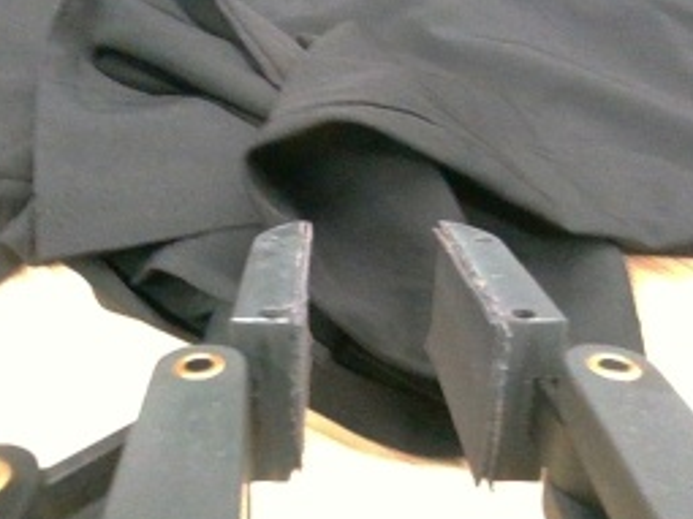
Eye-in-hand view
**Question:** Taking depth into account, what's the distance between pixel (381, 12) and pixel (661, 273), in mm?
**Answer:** ~158 mm

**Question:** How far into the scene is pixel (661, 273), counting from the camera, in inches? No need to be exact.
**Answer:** ~9 in

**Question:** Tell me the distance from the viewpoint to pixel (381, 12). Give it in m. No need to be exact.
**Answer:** ~0.26 m

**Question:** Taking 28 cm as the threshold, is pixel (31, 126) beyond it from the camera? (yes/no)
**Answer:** No

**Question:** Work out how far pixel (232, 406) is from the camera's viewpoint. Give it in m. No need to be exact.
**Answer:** ~0.06 m

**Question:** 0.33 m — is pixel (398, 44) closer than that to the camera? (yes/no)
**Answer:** Yes

